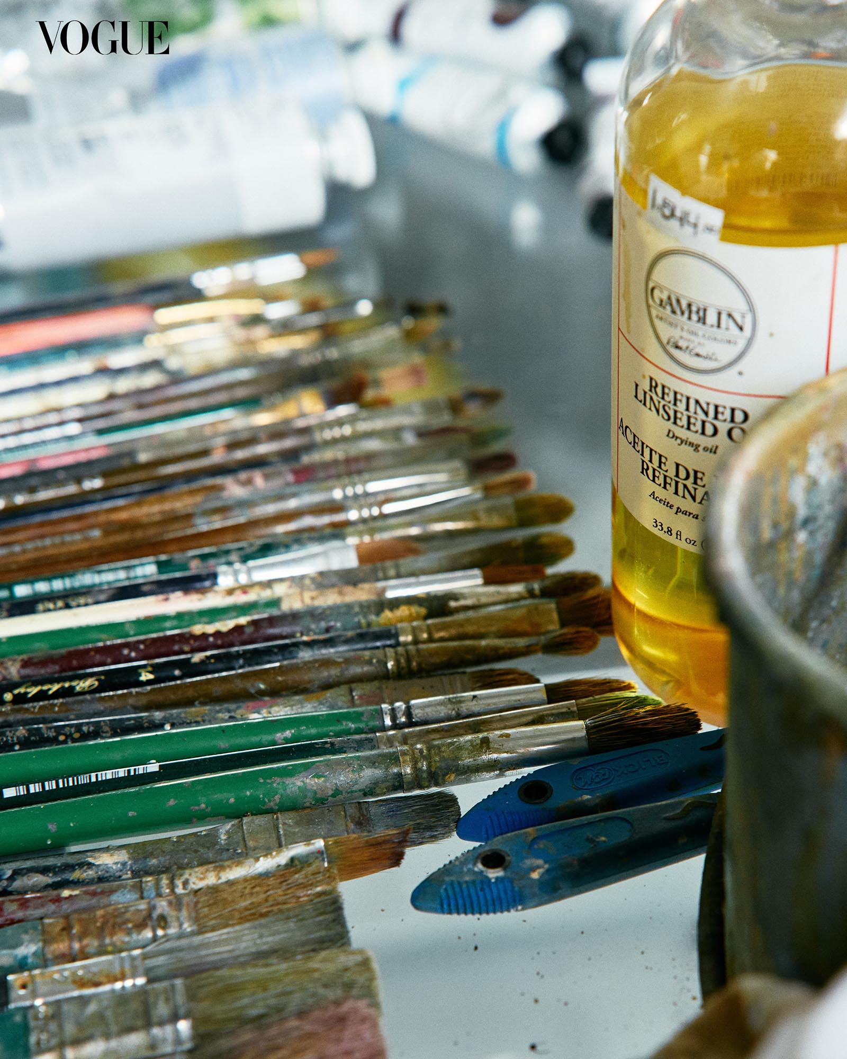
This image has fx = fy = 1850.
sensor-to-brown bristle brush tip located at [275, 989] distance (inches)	19.0
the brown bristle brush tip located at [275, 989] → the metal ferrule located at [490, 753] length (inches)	4.0
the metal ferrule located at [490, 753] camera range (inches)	21.4
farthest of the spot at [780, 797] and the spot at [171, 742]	spot at [171, 742]
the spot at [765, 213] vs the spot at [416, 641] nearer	spot at [765, 213]
